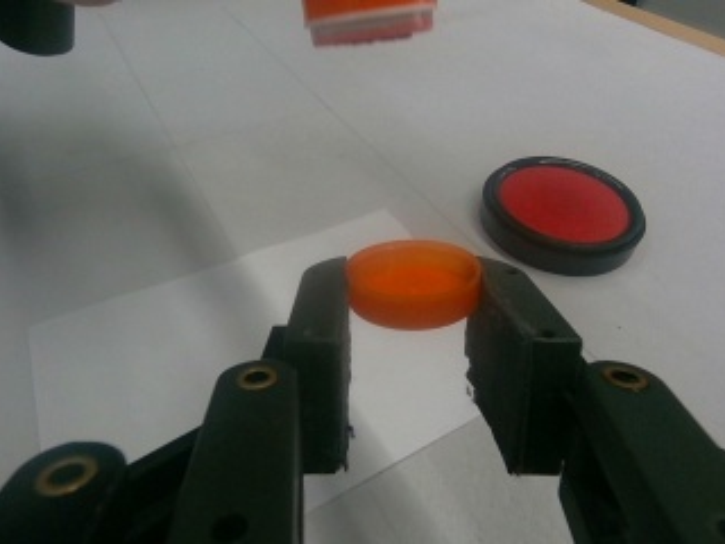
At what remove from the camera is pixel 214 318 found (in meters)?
0.181

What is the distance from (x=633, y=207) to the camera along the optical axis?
0.211 meters

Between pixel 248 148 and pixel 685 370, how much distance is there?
22.0cm

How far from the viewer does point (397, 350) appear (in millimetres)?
172

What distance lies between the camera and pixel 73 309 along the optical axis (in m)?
0.183

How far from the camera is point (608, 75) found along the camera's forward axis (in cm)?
32.9

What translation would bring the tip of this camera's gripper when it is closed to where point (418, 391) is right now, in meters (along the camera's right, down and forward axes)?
(0.009, 0.031, 0.049)

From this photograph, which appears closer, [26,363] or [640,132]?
[26,363]

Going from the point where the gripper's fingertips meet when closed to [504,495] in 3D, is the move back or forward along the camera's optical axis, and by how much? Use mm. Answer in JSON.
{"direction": "forward", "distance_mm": 26}

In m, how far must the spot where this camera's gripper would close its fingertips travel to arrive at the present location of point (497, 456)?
0.065

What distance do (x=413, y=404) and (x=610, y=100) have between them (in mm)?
252

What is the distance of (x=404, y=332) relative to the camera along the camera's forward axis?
17.8 cm

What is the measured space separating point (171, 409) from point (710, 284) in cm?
20.9

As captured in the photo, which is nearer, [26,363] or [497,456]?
[497,456]

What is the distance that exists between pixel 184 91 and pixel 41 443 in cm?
22.7

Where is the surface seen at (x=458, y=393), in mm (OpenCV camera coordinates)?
(32, 40, 161)

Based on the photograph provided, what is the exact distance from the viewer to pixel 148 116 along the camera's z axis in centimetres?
28.2

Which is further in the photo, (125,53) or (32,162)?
(125,53)

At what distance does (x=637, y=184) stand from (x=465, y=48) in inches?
6.91

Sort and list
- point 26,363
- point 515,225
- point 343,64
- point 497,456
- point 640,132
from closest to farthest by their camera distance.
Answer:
1. point 497,456
2. point 26,363
3. point 515,225
4. point 640,132
5. point 343,64

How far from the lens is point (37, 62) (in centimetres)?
32.7

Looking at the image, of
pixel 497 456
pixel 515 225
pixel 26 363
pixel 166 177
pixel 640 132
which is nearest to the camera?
pixel 497 456

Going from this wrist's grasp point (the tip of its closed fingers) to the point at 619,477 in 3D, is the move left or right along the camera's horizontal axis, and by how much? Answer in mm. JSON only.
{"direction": "right", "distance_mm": 20}

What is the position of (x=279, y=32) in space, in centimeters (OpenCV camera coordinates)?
(-6.2, -18.0, 37.0)

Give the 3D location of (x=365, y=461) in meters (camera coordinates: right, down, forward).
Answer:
(0.001, 0.056, 0.144)

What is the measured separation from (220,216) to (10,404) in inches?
4.16

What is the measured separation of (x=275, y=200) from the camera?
230mm
